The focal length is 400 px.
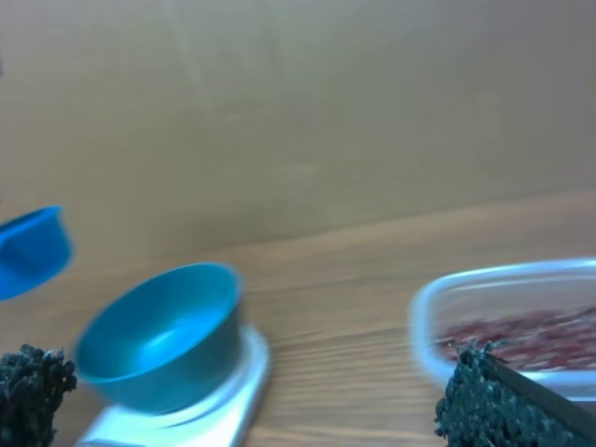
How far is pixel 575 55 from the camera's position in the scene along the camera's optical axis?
1.660 feet

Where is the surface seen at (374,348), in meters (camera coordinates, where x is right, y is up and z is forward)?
(0.072, -0.120, 0.397)

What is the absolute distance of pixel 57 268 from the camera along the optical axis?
0.294 meters

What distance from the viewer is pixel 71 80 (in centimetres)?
66.2

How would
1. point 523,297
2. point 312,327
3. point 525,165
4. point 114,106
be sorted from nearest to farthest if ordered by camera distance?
point 523,297 < point 312,327 < point 525,165 < point 114,106

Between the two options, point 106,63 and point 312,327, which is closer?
point 312,327

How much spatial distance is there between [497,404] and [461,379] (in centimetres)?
1.4

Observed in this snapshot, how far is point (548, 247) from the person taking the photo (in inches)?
18.23

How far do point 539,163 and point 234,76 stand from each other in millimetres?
442

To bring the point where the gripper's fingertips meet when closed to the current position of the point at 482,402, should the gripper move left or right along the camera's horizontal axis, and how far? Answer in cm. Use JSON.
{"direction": "right", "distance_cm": 4.7}

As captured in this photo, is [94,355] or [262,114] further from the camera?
[262,114]

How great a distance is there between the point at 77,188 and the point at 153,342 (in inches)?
19.23

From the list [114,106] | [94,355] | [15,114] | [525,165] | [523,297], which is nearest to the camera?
[523,297]

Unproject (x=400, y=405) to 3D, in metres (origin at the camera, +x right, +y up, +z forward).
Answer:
(0.081, -0.146, 0.331)

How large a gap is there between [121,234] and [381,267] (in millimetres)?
542

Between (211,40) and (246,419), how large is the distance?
1.661ft

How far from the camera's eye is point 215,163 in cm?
67.4

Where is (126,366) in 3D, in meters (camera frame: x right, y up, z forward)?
(-0.174, -0.145, 0.391)

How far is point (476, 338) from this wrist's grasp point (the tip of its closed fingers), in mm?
273

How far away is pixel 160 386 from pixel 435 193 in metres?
0.469

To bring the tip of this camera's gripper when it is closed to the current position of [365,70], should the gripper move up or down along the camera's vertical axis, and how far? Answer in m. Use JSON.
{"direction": "up", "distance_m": 0.244}

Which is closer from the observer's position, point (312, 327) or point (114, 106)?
point (312, 327)

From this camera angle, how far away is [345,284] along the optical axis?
1.685ft

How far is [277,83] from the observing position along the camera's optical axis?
592mm

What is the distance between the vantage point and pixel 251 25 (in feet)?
1.843

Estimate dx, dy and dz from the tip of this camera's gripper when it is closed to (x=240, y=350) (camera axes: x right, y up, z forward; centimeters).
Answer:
(-4.4, -8.2, 27.0)

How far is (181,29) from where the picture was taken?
1.913 feet
